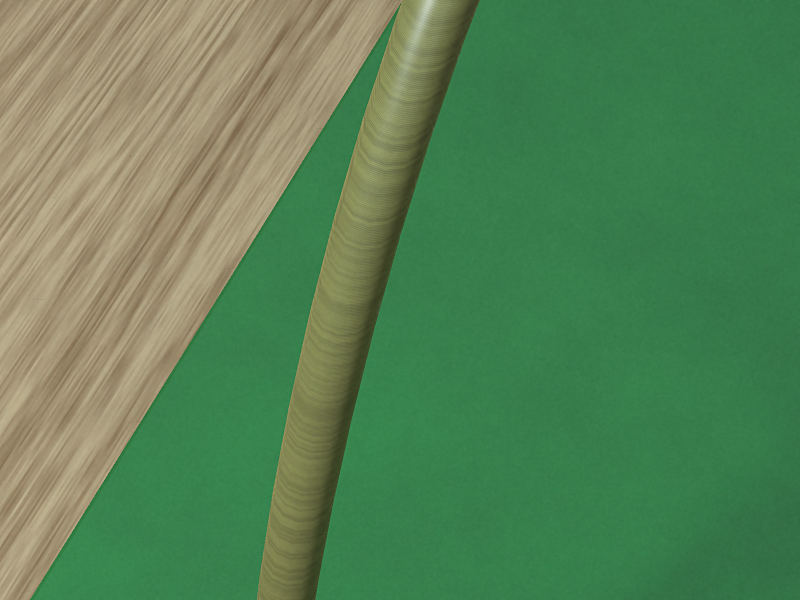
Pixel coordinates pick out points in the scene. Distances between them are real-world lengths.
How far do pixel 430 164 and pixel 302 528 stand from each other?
405 millimetres

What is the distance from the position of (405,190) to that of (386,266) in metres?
0.019

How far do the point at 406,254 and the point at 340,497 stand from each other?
11.3cm

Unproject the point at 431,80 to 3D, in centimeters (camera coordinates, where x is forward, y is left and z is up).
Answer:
(41.4, -0.6, 4.3)

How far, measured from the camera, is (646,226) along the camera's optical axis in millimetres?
860

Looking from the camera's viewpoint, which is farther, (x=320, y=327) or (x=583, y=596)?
(x=583, y=596)

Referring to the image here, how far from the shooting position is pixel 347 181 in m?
0.430

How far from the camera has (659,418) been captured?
2.662 ft

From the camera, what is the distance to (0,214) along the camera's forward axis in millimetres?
1674

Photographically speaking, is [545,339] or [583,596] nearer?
[583,596]

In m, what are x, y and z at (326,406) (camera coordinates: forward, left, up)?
(0.458, 0.016, -0.023)

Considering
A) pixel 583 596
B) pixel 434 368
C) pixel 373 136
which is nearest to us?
pixel 373 136

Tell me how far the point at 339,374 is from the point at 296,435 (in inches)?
0.87

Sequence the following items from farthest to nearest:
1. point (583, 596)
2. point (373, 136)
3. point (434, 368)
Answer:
point (434, 368) → point (583, 596) → point (373, 136)

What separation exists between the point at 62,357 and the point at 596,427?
0.862 m

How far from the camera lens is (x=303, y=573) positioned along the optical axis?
1.632 feet

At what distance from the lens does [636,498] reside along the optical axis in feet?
2.599

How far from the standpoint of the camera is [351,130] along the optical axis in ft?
2.893

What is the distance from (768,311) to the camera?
0.840 m

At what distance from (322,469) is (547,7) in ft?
1.599

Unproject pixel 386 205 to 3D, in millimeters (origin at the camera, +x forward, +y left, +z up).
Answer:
(427, 3, 19)

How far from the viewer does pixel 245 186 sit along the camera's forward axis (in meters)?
1.697
